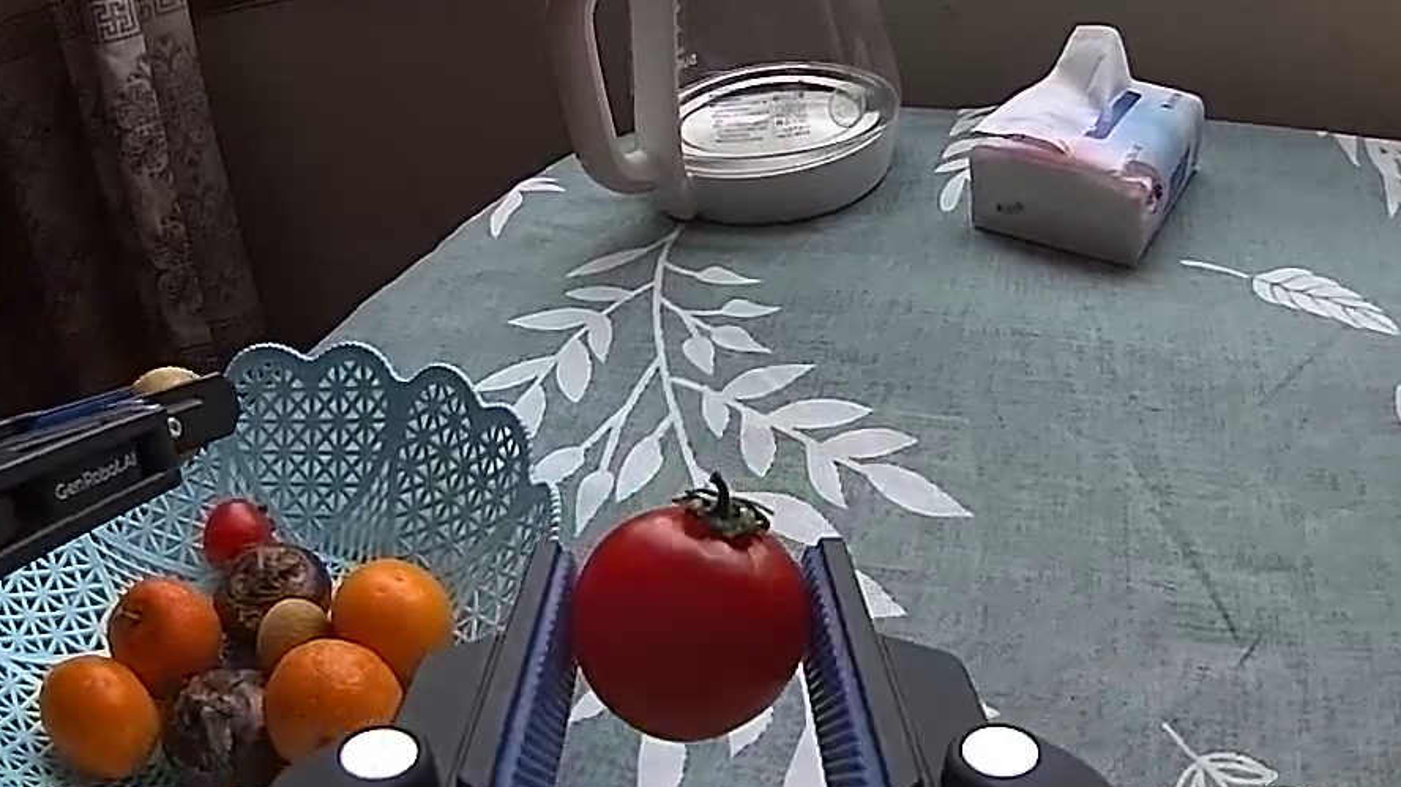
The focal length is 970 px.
### Pick the nearer of the light blue lattice basket and the cherry tomato near column 693, row 615. Answer in a sentence.
Of the cherry tomato near column 693, row 615 and the light blue lattice basket, the one nearer the lens is the cherry tomato.

### To grasp the cherry tomato near column 693, row 615, what opening width is needed? Roughly is fine. Answer in a sentence.
The true width of the cherry tomato near column 693, row 615 is 3 cm.

### I want the one farther from the camera, the kettle near column 762, row 81 or the tissue pack. Answer in a sentence.
Checking the kettle near column 762, row 81 against the tissue pack, the farther from the camera turns out to be the kettle.

